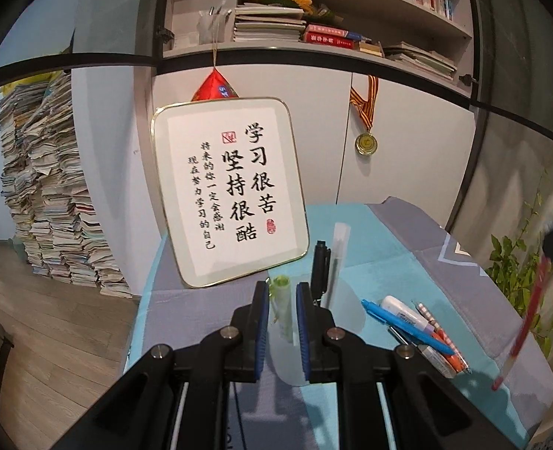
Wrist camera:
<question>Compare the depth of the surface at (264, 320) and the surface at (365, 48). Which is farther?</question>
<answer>the surface at (365, 48)</answer>
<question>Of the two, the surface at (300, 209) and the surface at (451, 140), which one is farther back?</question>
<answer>the surface at (451, 140)</answer>
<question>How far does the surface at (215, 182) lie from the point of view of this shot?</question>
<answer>278mm</answer>
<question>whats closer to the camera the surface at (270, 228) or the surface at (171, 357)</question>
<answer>the surface at (171, 357)</answer>
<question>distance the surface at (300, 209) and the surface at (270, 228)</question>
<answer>53mm</answer>
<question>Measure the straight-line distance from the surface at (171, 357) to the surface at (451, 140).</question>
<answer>886mm</answer>
